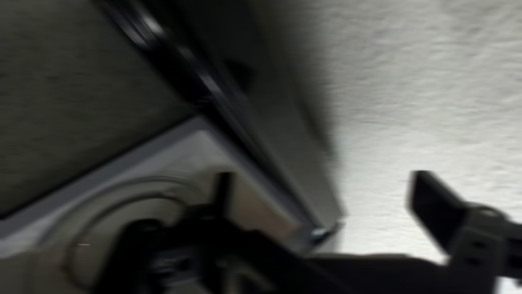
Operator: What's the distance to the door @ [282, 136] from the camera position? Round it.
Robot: 7 inches.
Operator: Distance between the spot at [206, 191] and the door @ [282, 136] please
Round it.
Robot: 14 inches.
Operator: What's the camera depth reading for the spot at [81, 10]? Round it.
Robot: 13 inches.
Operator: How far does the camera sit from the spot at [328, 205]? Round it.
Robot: 11 inches.
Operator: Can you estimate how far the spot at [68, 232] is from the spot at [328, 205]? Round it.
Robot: 13 inches.
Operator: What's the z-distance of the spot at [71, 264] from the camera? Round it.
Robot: 17 inches.
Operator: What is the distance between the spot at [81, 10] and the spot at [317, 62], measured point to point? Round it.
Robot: 10 inches.
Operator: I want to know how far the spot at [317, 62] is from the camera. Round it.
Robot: 11 inches.
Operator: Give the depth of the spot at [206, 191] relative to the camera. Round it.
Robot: 21 inches.
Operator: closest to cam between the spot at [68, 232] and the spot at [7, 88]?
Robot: The spot at [7, 88].
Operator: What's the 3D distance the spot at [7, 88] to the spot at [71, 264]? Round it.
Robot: 10 inches.
